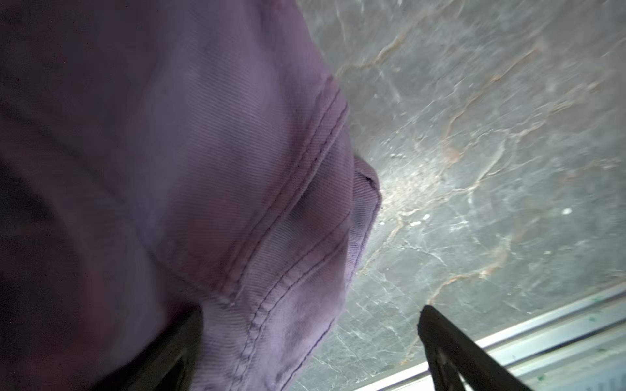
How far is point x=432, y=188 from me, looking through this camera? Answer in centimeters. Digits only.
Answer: 14.0
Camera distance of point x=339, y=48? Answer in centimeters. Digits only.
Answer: 11.4
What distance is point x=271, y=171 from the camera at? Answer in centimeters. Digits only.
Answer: 9.9
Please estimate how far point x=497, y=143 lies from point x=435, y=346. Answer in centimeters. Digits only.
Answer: 11.8
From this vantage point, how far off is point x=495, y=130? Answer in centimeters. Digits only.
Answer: 13.1
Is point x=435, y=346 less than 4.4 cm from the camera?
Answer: No.
